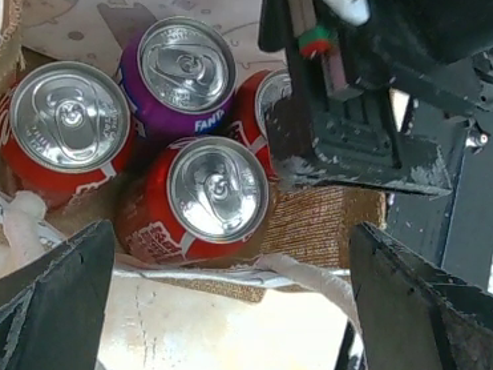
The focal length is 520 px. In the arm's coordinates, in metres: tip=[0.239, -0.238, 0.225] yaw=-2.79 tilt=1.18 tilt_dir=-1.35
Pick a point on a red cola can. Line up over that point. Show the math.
Red cola can: pixel (199, 202)
Going straight down, the gripper lands at: (134, 284)
Gap right in the image ≈ 0.015 m
Gap up in the image ≈ 0.031 m
Image right, in the arm's axes = (cos(yaw), sin(yaw)) = (cos(-2.79), sin(-2.79)) = (-0.939, -0.344)
Image up, in the arm's axes = (-sin(yaw), cos(yaw)) = (0.344, -0.939)
Move = gap right * image right + gap up * image up = 0.015 * (-0.939, -0.344) + 0.031 * (0.344, -0.939) = (-0.003, -0.034) m
Goal = tip + move = (0.239, -0.238) + (-0.003, -0.034) = (0.236, -0.272) m
Distance to move = sqrt((-0.003)^2 + (-0.034)^2) = 0.034 m
Lined up already (within 0.02 m)? 0.034 >= 0.02, so no
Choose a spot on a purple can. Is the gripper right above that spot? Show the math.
Purple can: pixel (176, 68)
Going straight down, the gripper lands at: (134, 284)
Gap right in the image ≈ 0.000 m
Gap up in the image ≈ 0.099 m
Image right, in the arm's axes = (cos(yaw), sin(yaw)) = (cos(-2.79), sin(-2.79)) = (-0.939, -0.344)
Image up, in the arm's axes = (-sin(yaw), cos(yaw)) = (0.344, -0.939)
Move = gap right * image right + gap up * image up = 0.000 * (-0.939, -0.344) + 0.099 * (0.344, -0.939) = (0.034, -0.093) m
Goal = tip + move = (0.239, -0.238) + (0.034, -0.093) = (0.273, -0.331) m
Distance to move = sqrt(0.034^2 + (-0.093)^2) = 0.099 m
Lined up (within 0.02 m)? 0.099 >= 0.02, so no
